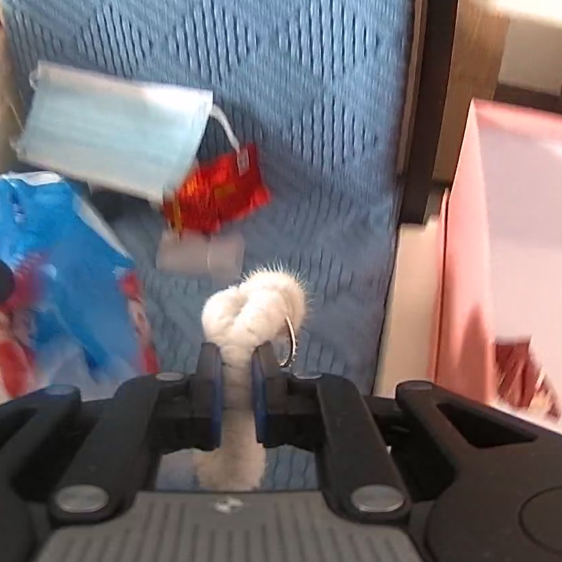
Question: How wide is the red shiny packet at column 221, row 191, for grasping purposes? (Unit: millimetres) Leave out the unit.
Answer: 48

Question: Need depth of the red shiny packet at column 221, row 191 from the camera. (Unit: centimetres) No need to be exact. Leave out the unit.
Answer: 38

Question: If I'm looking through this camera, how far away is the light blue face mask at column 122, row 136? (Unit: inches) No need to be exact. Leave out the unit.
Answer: 16

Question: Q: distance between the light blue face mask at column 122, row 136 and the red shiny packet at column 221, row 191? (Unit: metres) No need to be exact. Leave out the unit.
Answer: 0.10

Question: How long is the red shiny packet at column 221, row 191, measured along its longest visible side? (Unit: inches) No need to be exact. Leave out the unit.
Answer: 3

